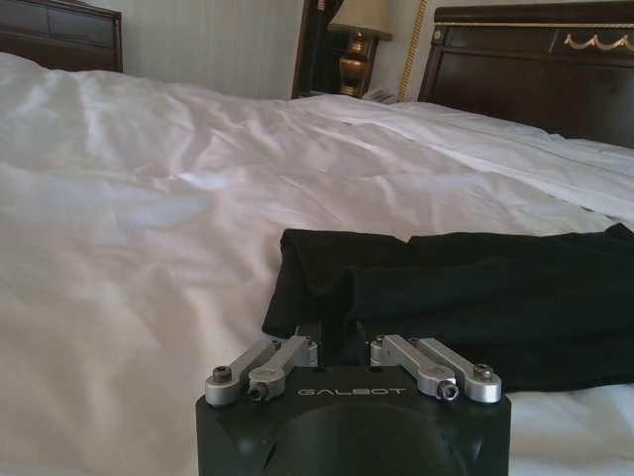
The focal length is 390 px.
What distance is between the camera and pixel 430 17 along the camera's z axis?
2.351 meters

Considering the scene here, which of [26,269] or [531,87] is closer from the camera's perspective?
[26,269]

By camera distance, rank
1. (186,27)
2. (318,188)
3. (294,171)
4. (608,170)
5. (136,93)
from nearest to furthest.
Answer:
1. (318,188)
2. (294,171)
3. (608,170)
4. (136,93)
5. (186,27)

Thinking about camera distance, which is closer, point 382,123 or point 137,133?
point 137,133

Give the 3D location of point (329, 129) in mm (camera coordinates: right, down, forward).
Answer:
(31, -317, 1093)

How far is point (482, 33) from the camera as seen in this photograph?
2.043m

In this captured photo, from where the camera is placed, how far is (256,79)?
11.880ft

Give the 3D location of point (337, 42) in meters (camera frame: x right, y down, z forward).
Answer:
(0.178, -1.892, 3.667)

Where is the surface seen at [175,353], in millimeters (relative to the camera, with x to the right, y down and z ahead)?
(-80, 62, 218)

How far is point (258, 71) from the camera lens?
3.600 meters

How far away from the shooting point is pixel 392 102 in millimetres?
2454

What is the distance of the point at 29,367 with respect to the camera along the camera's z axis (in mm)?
188

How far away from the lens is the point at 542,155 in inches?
36.99

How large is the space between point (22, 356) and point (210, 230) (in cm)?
19.8

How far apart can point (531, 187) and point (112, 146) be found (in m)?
0.779

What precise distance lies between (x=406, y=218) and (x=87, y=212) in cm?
36.8

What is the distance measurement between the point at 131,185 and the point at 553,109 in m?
1.969

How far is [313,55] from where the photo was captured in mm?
3645

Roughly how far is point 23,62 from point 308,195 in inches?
49.25

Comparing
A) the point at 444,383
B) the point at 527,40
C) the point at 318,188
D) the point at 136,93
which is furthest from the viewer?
the point at 527,40

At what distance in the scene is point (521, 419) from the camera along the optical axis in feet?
0.720

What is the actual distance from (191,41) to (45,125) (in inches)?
121.66

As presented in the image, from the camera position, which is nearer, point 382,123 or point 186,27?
point 382,123
